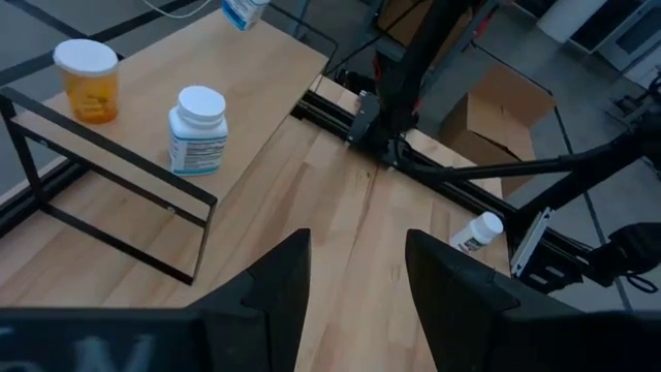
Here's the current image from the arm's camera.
<question>The white bottle at 198,123: lateral and vertical shift needed to align the TCP (cm)?</question>
<answer>Slide 12.6 centimetres to the left and 1.1 centimetres up.</answer>
<question>After going 47 centimetres forward, am I still short of the round white cap at 86,57?</question>
<answer>No.</answer>
<question>Advance the TCP 9 centimetres along its approach direction: would it remain short of the white bottle at 198,123?</question>
<answer>Yes.</answer>
<question>How far is the round white cap at 86,57 displaced sideways from the gripper fingers (cm)?</question>
<answer>Roughly 22.9 centimetres to the left.</answer>
